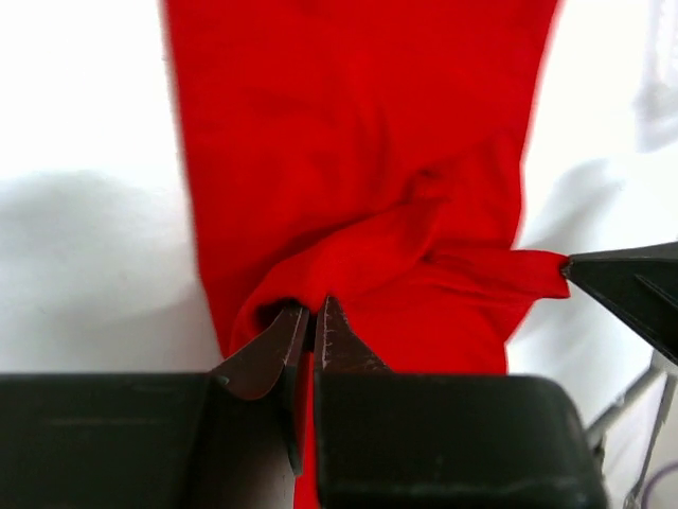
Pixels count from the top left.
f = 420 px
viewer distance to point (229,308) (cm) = 17.7
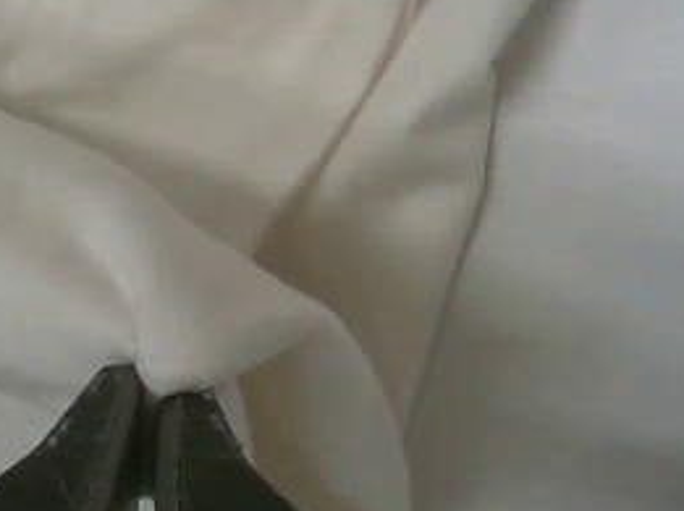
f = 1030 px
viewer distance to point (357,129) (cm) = 24.5
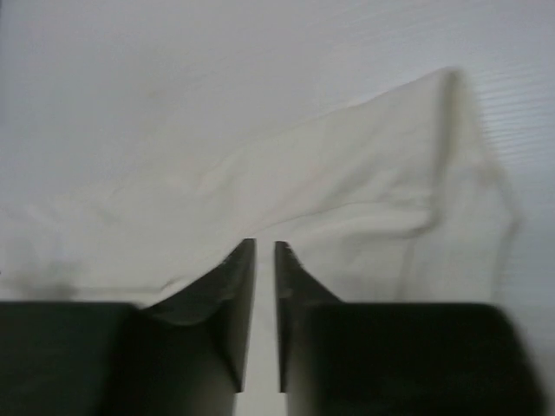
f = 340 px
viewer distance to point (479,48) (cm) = 19.1
